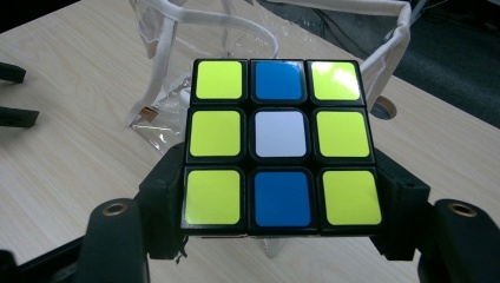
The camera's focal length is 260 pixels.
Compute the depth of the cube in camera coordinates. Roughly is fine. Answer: Roughly 8 centimetres from the viewpoint.
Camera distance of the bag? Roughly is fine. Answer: 20 centimetres or so.
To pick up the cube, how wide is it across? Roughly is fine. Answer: Probably around 6 centimetres.
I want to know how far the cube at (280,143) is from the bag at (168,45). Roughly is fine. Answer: Roughly 16 centimetres.
